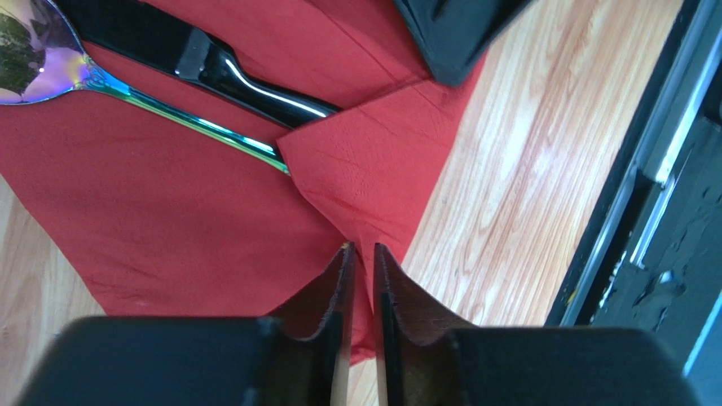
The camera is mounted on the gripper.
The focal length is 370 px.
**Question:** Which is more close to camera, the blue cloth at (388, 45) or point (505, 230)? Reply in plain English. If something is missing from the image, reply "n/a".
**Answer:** n/a

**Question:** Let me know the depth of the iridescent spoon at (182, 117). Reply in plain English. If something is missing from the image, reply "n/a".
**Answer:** Roughly 138 millimetres.

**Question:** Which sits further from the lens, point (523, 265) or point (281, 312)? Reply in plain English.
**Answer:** Point (523, 265) is the farther one.

